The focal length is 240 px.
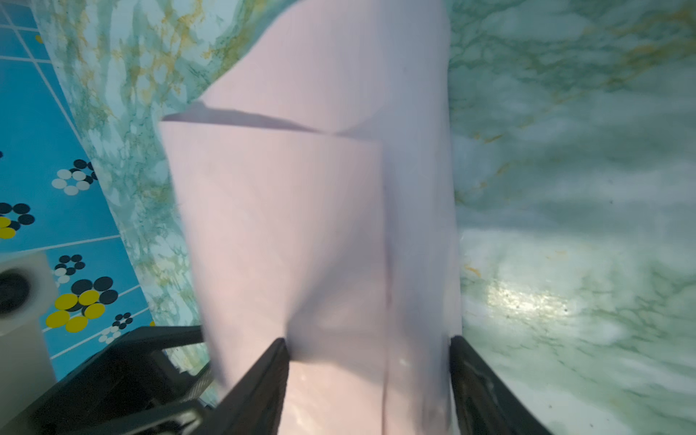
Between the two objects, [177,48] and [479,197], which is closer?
[479,197]

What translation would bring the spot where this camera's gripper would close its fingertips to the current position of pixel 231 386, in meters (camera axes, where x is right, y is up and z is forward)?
(-0.088, -0.056, 0.062)

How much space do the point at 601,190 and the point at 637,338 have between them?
0.218 ft

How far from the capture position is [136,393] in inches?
6.51

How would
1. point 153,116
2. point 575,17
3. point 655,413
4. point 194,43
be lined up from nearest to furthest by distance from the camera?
point 575,17, point 655,413, point 194,43, point 153,116

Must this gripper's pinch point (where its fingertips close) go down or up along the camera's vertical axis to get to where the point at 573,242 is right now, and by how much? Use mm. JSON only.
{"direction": "up", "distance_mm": 37}

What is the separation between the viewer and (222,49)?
18.6 cm

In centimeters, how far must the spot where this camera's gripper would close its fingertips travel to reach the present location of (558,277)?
9.7

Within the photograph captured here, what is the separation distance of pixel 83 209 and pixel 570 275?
75.6 cm

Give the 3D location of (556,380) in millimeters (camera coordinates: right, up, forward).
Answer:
(101, -85, 130)

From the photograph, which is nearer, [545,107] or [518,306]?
[545,107]

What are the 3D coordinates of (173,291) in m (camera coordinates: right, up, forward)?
(-0.322, -0.123, 0.399)

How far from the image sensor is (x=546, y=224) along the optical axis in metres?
0.114

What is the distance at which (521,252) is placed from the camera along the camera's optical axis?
0.122m

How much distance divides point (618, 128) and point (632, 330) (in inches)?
3.32

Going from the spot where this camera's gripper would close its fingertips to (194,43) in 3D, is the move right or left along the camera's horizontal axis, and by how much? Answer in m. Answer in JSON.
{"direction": "left", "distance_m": 0.145}

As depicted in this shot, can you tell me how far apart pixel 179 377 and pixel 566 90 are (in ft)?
0.904

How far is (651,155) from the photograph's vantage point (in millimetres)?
91

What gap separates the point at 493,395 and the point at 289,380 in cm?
10.5

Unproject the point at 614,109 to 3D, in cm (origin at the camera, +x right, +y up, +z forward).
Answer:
(9.4, 3.7, 9.2)

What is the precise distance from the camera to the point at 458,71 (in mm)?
114

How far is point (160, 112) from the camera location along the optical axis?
0.262 metres

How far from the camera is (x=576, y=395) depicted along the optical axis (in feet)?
0.419

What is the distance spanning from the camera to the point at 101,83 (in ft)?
1.036

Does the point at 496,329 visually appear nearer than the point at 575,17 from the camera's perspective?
No

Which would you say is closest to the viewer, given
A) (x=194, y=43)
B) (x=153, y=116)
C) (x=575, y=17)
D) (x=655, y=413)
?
(x=575, y=17)

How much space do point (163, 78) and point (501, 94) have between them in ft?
0.997
